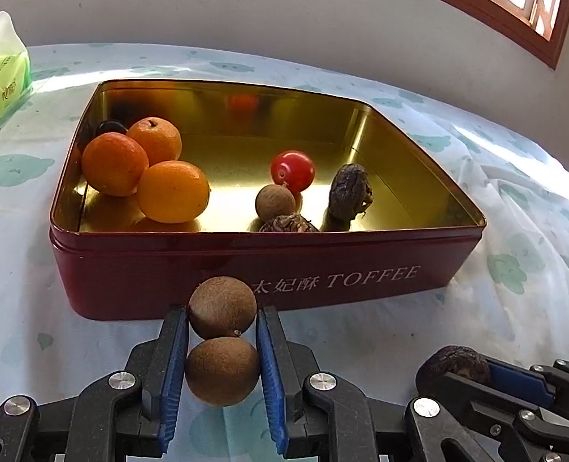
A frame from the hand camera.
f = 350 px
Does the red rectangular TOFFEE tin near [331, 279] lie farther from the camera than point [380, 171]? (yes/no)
No.
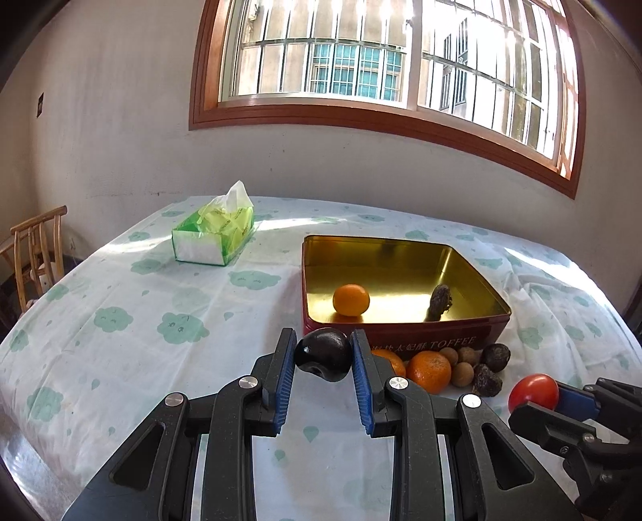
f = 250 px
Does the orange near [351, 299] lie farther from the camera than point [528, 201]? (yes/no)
No.
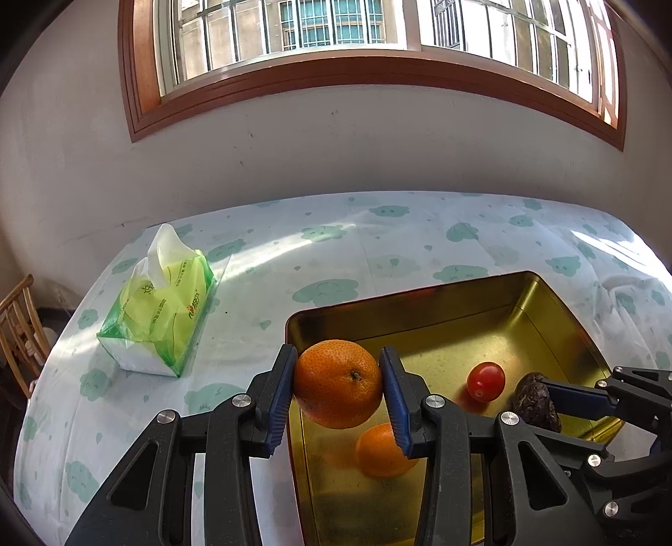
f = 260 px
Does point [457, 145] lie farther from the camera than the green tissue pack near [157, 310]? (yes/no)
Yes.
